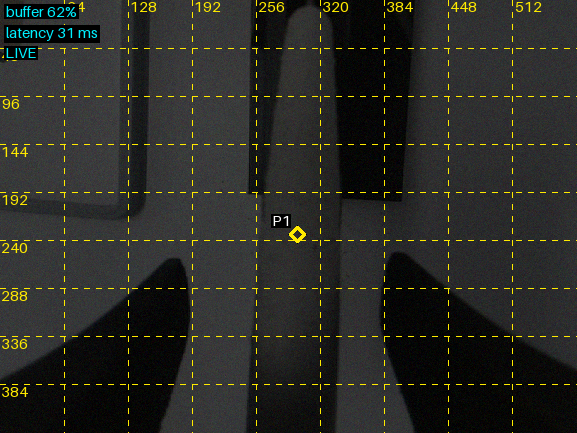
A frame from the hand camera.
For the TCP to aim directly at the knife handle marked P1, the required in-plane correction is 0.2 cm to the right and 3.1 cm up.
